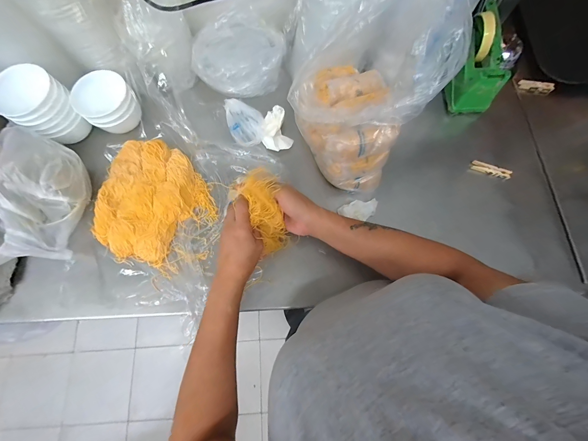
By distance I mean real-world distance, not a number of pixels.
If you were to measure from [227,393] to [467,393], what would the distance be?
0.268m

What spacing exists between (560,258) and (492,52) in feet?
1.342

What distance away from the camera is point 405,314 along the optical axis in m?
0.236

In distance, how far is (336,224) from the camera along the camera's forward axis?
394 millimetres

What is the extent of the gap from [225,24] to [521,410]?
2.157ft

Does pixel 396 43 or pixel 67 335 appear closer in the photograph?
pixel 396 43

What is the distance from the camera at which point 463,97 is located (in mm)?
528

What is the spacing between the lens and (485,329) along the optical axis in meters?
0.201

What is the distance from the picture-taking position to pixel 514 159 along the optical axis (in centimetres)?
52.4

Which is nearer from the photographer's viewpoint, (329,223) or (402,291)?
(402,291)

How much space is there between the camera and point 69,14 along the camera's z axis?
43.2 centimetres

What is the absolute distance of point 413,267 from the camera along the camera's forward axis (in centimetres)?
34.4

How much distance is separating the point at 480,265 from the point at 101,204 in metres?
0.630

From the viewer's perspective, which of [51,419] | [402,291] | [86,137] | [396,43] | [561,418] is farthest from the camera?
[51,419]

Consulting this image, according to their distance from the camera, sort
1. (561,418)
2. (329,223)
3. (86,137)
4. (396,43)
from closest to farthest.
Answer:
(561,418) → (329,223) → (396,43) → (86,137)

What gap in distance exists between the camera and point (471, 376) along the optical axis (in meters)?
0.177

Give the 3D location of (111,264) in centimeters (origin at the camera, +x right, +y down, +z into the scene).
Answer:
(-34.8, 8.4, 48.9)

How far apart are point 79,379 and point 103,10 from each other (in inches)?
61.22

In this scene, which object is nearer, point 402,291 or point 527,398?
point 527,398

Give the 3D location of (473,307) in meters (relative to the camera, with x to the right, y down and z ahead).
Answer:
(0.154, 0.074, 0.220)

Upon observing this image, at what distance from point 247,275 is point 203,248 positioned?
15.4 centimetres

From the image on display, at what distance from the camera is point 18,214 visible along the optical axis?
17.00 inches

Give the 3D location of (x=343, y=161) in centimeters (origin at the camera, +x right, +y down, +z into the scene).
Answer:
(8.1, -9.6, 42.0)
